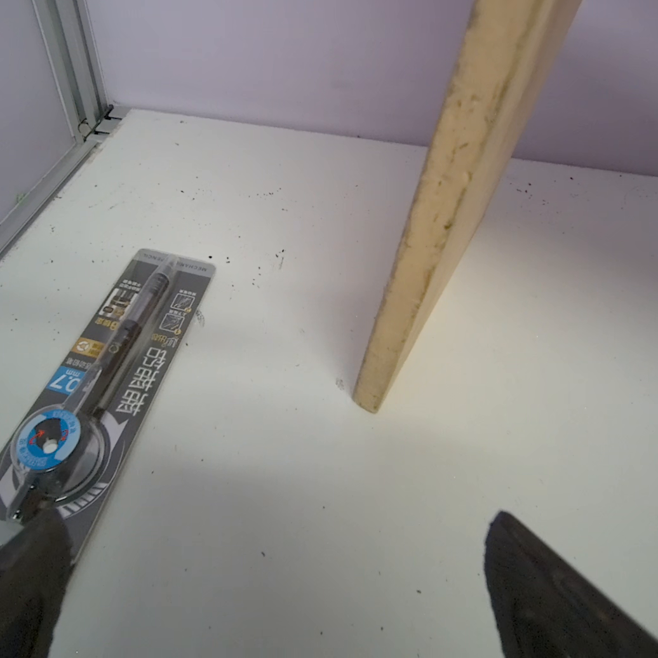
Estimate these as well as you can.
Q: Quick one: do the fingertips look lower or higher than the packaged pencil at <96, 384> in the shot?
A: Lower
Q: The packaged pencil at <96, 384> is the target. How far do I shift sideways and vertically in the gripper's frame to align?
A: Left 9.4 centimeters, down 5.5 centimeters
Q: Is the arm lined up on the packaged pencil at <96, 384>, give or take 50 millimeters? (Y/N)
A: N
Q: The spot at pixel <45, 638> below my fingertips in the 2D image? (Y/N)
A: Y
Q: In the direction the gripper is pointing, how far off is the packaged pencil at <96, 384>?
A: Around 11.5 centimeters
